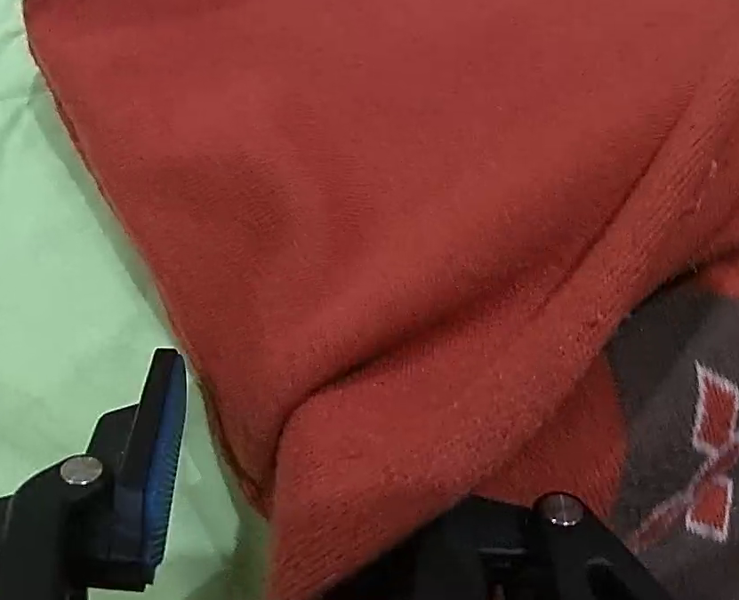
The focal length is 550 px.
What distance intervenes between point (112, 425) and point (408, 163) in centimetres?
9.4

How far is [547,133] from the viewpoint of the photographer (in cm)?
13.4

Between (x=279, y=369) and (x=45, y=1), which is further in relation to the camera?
(x=45, y=1)

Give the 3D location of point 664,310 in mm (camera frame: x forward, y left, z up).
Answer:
(142, -86, -6)

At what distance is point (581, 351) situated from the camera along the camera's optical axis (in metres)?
0.10

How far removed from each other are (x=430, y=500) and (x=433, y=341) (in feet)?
0.15

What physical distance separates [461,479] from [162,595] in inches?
3.72

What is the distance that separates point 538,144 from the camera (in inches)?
5.23

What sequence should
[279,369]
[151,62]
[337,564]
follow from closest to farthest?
[337,564]
[279,369]
[151,62]

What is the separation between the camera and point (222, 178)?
0.14 metres

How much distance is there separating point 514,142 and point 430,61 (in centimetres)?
3.7

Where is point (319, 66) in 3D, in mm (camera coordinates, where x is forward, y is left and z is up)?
(151, 13, 69)

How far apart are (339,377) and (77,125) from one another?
0.370ft

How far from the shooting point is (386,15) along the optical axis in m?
0.16

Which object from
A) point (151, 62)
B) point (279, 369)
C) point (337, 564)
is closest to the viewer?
point (337, 564)

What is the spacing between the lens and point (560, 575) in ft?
0.22

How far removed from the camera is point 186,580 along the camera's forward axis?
126 mm

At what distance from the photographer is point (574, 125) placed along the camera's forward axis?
0.13 metres

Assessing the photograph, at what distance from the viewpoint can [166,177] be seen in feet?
0.45

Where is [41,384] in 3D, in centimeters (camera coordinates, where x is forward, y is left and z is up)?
(14.1, 9.5, -2.8)

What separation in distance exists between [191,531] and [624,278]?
0.394 feet

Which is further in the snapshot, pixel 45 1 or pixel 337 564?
pixel 45 1

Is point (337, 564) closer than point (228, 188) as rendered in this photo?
Yes
